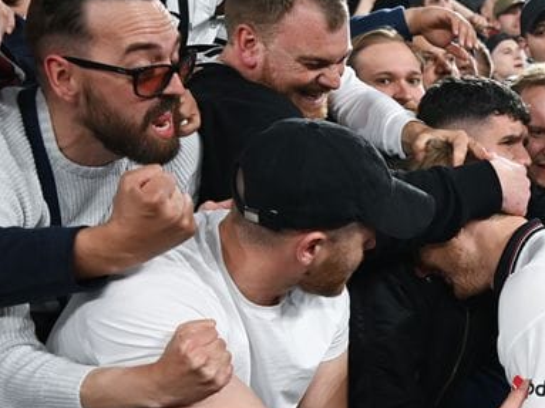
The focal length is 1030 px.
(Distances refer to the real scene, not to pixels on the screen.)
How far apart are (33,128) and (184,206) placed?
21.4 inches

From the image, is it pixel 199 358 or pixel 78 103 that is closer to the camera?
pixel 199 358

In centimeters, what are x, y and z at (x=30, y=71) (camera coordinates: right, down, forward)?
(-54, -29, 232)

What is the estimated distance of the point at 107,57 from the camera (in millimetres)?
2079

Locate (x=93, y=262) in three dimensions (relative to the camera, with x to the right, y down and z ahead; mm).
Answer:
(-298, 97, 1737)

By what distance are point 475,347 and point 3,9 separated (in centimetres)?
141

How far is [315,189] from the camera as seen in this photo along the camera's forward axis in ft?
6.48

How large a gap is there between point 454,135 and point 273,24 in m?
0.54

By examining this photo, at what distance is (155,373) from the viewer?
5.67 feet

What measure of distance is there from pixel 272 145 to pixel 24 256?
544mm

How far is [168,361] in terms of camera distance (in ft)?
5.59

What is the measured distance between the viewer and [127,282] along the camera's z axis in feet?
6.31

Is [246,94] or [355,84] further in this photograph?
[355,84]

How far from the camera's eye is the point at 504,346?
2256 mm

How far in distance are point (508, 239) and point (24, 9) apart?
1829 mm

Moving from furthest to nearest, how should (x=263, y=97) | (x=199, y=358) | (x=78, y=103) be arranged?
(x=263, y=97), (x=78, y=103), (x=199, y=358)

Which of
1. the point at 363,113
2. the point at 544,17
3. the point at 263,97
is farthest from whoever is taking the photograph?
the point at 544,17

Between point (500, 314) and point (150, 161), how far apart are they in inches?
33.6

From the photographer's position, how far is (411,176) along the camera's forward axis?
2.40m

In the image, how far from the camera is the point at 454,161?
8.41 feet

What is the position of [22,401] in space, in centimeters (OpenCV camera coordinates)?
(-44, 35, 184)

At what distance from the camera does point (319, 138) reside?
2.02 metres
